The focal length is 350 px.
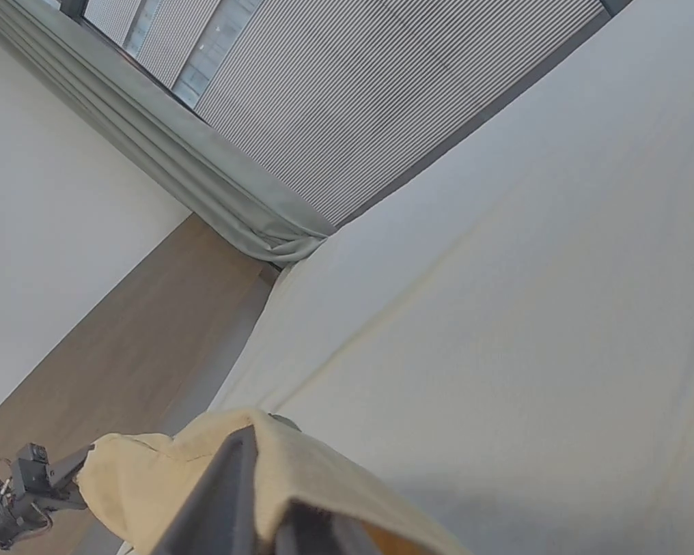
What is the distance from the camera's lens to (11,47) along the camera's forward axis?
1013 millimetres

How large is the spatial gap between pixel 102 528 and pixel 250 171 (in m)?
1.276

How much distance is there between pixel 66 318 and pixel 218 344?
524 millimetres

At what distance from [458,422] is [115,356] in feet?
3.207

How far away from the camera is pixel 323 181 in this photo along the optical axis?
1.394m

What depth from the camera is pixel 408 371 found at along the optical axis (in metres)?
0.544

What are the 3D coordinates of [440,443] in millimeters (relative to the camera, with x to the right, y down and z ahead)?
(117, 196, 410)

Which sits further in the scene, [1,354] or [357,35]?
[357,35]

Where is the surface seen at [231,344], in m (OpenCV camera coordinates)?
(-0.408, 0.247, 1.218)

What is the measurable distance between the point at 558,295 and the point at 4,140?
1740 millimetres

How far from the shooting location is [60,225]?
97.6 centimetres

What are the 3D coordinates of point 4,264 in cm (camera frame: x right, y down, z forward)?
(-107.6, -1.8, 78.9)

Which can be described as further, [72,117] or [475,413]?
[72,117]

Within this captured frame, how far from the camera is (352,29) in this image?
40.29 inches

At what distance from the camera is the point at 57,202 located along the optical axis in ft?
3.264

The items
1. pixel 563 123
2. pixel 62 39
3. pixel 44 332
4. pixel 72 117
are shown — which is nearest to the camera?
pixel 563 123

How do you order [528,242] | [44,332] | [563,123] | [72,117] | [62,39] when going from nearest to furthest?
[528,242] < [563,123] < [44,332] < [62,39] < [72,117]

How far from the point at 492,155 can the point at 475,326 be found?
0.502 metres

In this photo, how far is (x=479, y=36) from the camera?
0.980 meters

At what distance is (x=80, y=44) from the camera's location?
0.966 metres

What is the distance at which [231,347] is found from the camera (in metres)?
1.216

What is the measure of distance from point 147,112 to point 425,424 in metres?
1.362

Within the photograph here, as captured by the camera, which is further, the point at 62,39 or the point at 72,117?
the point at 72,117
